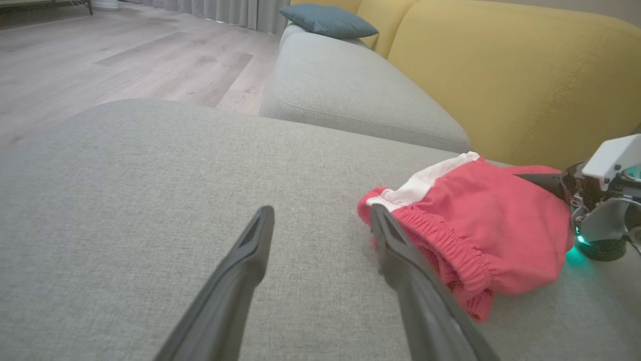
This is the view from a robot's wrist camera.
Operator: whether the surface at 503,126 is farther from the viewer than the surface at 340,222
Return JSON.
Robot: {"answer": true}
Operator: Compute the depth of the surface at 103,155 in camera coordinates. Answer in cm. Return JSON.
Robot: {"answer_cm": 23.3}
Operator: Would you say the surface at 385,105 lies more than 31 cm from where the camera is? Return JSON.
Robot: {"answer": true}
